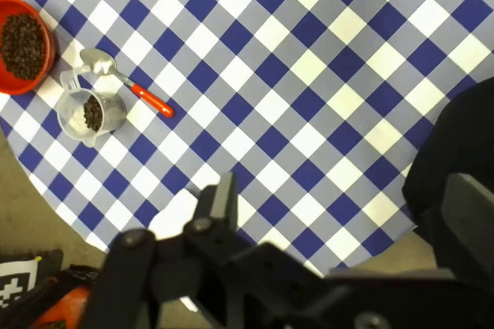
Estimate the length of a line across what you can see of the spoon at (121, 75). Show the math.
Actual size ≈ 15.5 cm
Endpoints: (80, 51), (161, 99)
Size in the image = √((161 − 80)² + (99 − 51)²) = 94 px
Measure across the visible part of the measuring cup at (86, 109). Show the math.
Actual size ≈ 11.1 cm
Endpoints: (62, 86), (109, 131)
Size in the image = √((109 − 62)² + (131 − 86)²) = 65 px
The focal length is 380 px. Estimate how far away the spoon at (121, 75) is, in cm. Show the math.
Distance = focal length × actual size / size in the image = 380 × 15.5 / 94 = 62.7 cm
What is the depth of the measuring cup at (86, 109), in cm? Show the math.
Distance = focal length × actual size / size in the image = 380 × 11.1 / 65 = 64.9 cm
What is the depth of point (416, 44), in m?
0.570
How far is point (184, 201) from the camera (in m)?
0.650
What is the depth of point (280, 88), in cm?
61.5
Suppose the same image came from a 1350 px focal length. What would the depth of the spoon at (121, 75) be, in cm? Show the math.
Distance = focal length × actual size / size in the image = 1350 × 15.5 / 94 = 222.6 cm
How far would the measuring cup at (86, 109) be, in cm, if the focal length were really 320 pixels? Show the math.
Distance = focal length × actual size / size in the image = 320 × 11.1 / 65 = 54.6 cm
